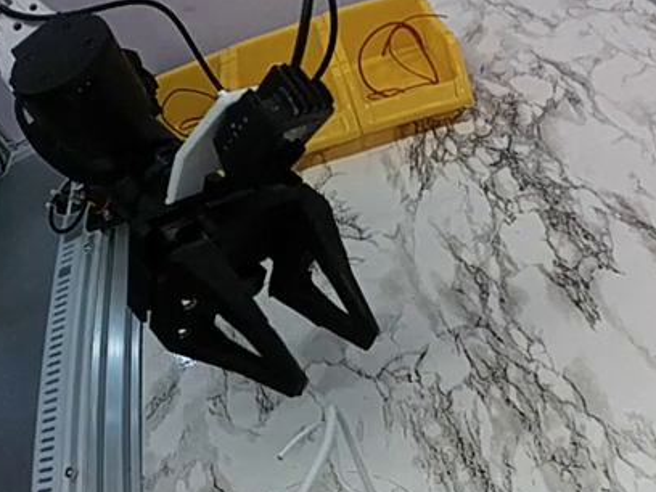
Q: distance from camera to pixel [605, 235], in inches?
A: Around 17.2 in.
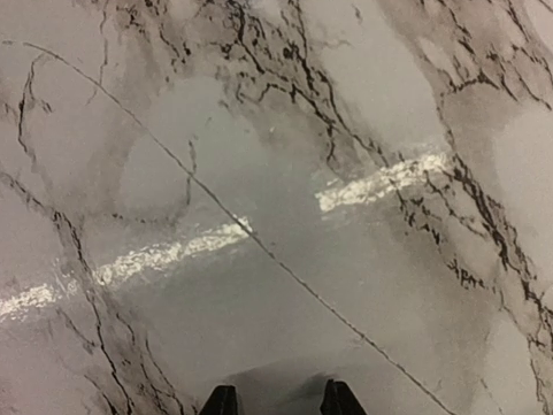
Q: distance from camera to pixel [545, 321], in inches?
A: Around 3.7 in.
